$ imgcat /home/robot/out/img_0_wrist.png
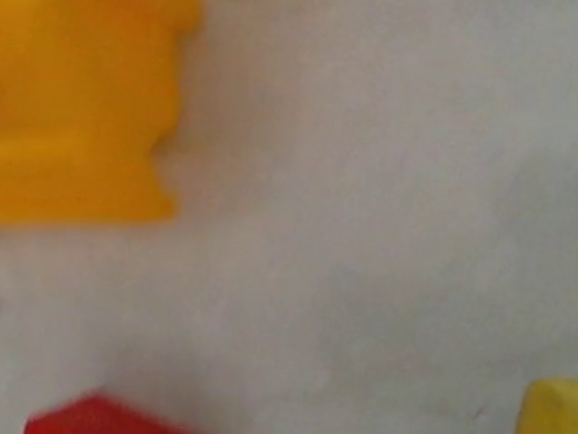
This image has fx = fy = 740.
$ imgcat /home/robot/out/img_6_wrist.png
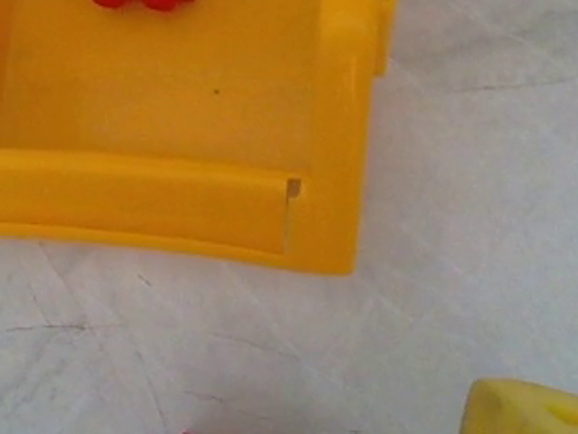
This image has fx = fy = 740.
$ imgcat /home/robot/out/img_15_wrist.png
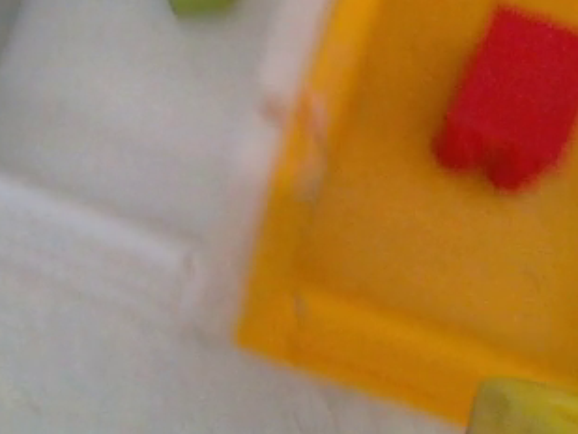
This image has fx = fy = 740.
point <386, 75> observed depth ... 9.5 inches
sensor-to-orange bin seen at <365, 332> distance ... 7.5 inches
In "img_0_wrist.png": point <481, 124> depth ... 7.0 inches
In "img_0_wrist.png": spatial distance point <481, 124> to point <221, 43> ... 2.7 inches
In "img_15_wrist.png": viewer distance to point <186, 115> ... 9.5 inches
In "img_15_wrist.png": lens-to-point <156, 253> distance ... 7.7 inches
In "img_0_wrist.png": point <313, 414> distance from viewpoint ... 7.5 inches
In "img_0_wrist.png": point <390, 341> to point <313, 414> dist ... 1.1 inches
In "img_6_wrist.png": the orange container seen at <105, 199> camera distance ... 6.7 inches
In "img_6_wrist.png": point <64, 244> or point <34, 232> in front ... point <34, 232>
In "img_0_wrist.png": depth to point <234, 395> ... 7.7 inches
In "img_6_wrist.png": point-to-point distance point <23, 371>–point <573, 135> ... 6.4 inches
